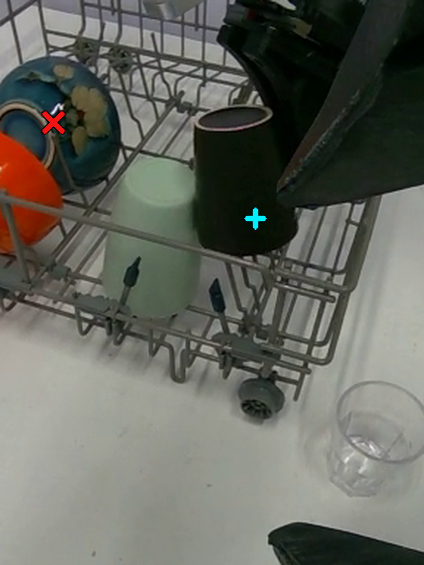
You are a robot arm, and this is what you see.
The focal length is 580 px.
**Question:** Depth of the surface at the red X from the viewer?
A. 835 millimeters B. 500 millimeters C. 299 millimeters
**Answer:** B. 500 millimeters

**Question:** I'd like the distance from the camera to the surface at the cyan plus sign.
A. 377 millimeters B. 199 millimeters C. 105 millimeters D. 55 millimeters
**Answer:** A. 377 millimeters

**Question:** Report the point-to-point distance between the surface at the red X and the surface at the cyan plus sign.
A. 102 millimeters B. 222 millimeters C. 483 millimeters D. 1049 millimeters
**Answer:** B. 222 millimeters

